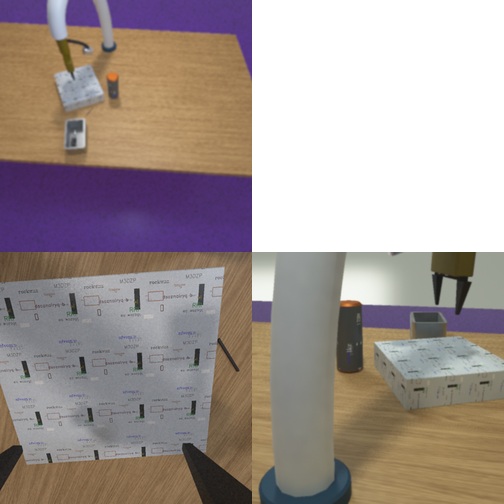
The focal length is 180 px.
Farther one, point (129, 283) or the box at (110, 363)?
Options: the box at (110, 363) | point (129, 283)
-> the box at (110, 363)
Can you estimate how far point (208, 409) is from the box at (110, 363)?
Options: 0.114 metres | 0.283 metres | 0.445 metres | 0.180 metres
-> 0.114 metres
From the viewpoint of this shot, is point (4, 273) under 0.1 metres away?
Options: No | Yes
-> No
